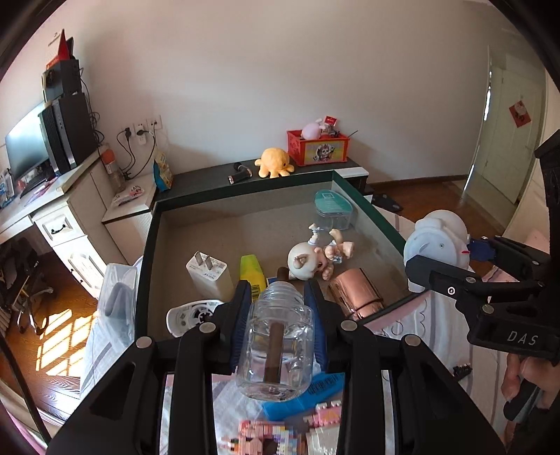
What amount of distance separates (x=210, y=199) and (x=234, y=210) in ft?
0.14

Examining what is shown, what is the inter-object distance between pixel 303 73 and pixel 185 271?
1.26 metres

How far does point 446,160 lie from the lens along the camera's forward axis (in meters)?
1.79

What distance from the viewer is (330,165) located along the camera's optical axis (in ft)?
3.86

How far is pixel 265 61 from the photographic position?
913mm

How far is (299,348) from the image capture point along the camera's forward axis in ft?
0.28

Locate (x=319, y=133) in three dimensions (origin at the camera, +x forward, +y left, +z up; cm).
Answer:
(112.6, -24.9, 55.3)

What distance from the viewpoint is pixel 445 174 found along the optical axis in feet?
6.31

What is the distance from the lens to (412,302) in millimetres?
165

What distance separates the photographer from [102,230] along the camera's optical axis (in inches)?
31.89

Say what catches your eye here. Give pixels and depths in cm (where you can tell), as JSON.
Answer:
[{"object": "box", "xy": [368, 214], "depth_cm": 26.4}, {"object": "ribbed clear bottle", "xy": [277, 345]}]

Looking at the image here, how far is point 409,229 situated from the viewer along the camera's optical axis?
0.30m

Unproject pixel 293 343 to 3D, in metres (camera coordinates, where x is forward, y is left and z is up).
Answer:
(0.087, -0.008, -0.051)

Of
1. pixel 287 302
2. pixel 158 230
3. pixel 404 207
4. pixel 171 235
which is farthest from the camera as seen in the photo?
pixel 404 207

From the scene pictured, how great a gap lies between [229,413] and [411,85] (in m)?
2.02

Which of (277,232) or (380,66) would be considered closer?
(277,232)

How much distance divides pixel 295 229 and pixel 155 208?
0.20 metres

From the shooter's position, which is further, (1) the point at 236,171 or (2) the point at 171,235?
(1) the point at 236,171
